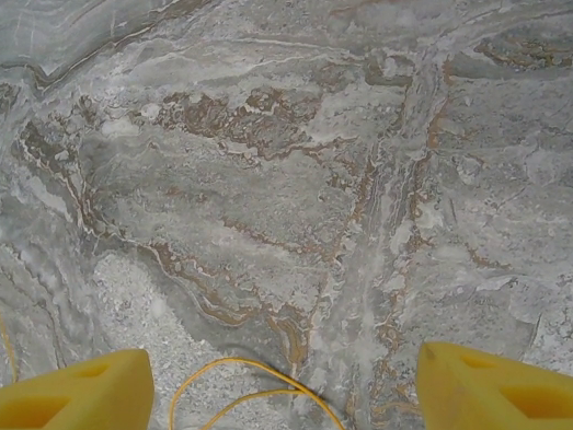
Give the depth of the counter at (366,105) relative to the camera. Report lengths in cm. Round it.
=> 23
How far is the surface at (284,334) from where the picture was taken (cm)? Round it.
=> 23
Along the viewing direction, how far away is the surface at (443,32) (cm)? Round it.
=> 21
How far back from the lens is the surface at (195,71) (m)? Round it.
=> 0.28
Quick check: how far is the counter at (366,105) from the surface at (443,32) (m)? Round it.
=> 0.05
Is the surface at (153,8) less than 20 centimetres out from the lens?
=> no
